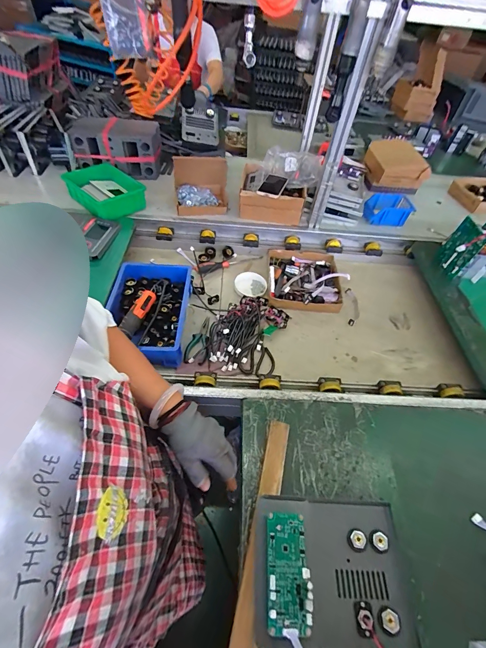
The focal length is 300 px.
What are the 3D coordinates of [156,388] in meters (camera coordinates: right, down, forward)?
(-0.122, 0.091, 0.423)

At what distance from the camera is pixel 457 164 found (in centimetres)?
164.9

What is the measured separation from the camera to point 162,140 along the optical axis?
1266 mm

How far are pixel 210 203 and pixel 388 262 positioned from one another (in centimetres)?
67.0

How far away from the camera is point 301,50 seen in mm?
660

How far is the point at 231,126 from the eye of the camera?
66.98 inches

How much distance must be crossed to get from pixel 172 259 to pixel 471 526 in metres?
1.010

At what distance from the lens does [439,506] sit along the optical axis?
0.553 meters

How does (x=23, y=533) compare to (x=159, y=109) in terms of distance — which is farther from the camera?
(x=159, y=109)

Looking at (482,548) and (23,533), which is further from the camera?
(482,548)

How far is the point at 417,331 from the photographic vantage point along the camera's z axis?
2.986ft

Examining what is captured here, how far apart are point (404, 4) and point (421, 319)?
0.741 metres

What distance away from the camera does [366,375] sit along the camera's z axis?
2.622ft

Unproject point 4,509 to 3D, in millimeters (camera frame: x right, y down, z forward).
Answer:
(-144, 112, 182)

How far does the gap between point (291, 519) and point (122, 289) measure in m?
0.688

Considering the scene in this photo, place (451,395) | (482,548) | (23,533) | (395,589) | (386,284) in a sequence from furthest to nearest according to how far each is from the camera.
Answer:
(386,284) → (451,395) → (482,548) → (395,589) → (23,533)

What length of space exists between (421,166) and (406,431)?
39.92 inches

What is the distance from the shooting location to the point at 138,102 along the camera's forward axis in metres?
1.192

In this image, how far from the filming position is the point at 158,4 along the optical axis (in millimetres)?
959

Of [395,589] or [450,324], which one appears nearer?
[395,589]

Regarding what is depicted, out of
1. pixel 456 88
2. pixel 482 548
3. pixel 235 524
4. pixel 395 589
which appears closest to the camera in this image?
pixel 395 589

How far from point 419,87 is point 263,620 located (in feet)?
8.023

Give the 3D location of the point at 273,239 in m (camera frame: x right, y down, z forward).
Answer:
(0.108, -0.297, 1.062)
